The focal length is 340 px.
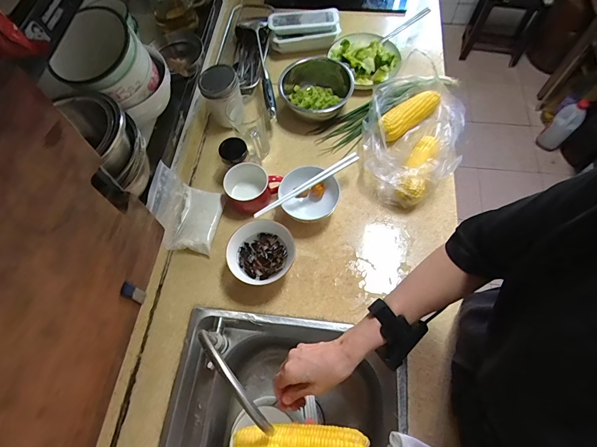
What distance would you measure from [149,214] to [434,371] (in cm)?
54.0

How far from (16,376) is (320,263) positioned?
0.475 m

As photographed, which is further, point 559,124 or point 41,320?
point 559,124

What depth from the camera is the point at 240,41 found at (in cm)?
90.4

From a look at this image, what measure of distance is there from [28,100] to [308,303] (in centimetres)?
50.0

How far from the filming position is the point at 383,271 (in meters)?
0.657

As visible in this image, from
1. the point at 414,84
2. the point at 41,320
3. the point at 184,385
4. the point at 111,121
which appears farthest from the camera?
the point at 414,84

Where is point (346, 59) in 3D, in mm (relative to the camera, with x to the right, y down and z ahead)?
(118, -402, 831)

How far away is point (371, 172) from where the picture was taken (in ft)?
2.332

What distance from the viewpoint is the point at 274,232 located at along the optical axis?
647mm

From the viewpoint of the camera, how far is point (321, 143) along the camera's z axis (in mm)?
787

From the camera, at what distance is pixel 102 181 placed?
442 mm

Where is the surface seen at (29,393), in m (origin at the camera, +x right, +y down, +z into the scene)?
(-0.267, 0.169, 0.337)

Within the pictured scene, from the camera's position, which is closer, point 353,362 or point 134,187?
point 353,362

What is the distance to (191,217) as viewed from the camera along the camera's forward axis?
70.5 cm

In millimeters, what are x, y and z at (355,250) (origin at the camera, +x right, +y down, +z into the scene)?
(114, 55, 683)

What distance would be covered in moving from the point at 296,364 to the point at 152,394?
307 mm

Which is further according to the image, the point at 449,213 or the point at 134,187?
the point at 449,213

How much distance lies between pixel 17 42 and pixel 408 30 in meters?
0.899

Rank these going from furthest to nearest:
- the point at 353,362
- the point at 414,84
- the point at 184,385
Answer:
the point at 414,84, the point at 184,385, the point at 353,362

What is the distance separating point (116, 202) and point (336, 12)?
723mm

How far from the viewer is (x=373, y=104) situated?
771 mm

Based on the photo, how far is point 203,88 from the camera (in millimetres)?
717
